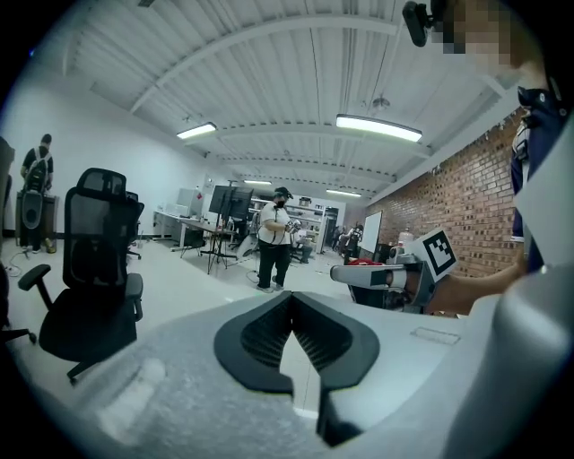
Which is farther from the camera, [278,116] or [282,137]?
[282,137]

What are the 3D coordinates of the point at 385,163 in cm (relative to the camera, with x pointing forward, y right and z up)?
(260.1, 224.2, 145.7)

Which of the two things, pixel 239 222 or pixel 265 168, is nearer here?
pixel 239 222

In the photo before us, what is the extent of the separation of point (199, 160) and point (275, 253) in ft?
12.94

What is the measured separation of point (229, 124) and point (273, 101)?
1225 millimetres

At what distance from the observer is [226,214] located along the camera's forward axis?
2.77 m

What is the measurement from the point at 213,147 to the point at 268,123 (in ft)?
7.36

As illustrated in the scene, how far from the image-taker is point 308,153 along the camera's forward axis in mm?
3111

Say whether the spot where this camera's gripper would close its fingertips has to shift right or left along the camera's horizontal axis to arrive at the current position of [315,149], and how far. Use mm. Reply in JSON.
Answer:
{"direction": "right", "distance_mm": 596}

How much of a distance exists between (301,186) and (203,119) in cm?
354.0

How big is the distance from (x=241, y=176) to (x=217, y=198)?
2369mm

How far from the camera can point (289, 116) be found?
1.96 m

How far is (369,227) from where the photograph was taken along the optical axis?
3.03 metres

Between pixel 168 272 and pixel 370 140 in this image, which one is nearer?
pixel 168 272

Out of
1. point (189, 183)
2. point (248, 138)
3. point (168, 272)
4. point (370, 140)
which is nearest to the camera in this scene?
point (168, 272)

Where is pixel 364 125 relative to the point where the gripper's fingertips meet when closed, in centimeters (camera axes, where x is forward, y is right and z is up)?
(123.0, 94.2, 131.4)

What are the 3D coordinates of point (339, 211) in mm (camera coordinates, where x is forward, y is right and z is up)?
(4499, 1745, 513)

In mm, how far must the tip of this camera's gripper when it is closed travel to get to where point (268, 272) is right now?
1838

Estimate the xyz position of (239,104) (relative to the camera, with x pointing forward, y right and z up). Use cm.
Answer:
(174.2, -82.5, 204.9)

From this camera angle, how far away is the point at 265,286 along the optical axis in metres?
1.86

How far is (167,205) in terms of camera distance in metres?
2.47

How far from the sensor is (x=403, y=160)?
7.358 ft

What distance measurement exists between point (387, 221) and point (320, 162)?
2388 millimetres

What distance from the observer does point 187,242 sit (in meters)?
2.80

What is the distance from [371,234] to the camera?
2711 millimetres

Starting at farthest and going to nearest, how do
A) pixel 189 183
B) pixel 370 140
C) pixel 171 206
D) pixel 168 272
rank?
1. pixel 189 183
2. pixel 171 206
3. pixel 370 140
4. pixel 168 272

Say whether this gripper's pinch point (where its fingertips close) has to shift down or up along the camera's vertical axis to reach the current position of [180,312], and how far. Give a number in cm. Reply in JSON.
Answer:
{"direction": "down", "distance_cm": 77.4}
